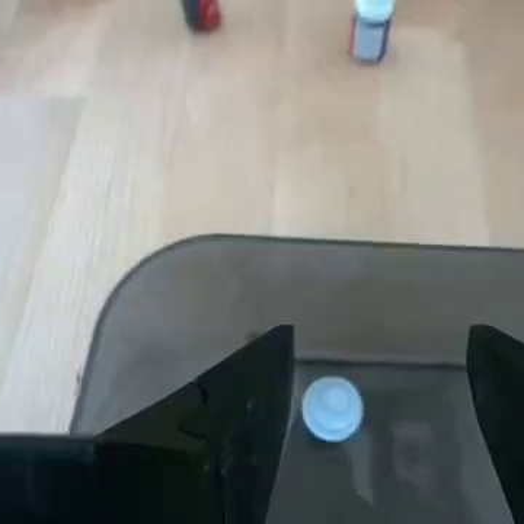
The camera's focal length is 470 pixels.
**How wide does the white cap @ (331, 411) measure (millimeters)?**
17 millimeters.

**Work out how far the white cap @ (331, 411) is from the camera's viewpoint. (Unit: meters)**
0.133 meters.

